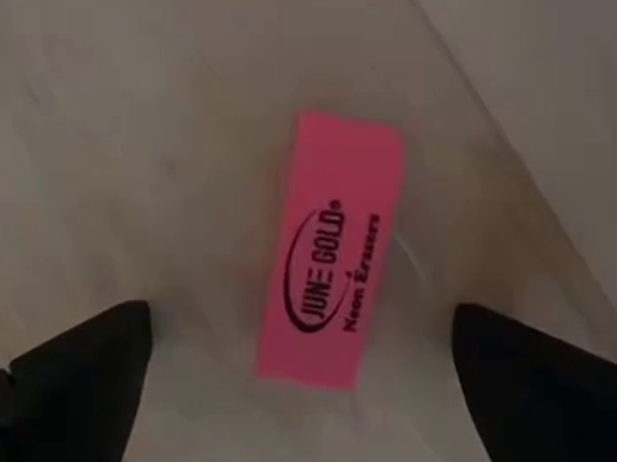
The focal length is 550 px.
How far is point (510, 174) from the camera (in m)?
0.107
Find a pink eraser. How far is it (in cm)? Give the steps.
Pixel: (346, 157)
Edge pixels: (309, 382), (355, 122)
Size in the image = √((355 - 309)² + (382 - 122)²) = 264 px
True size ≈ 5.2 cm
Depth = focal length × true size / size in the image = 550 × 5.2 / 264 = 10.8 cm
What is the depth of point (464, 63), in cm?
10.3
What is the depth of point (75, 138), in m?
0.104
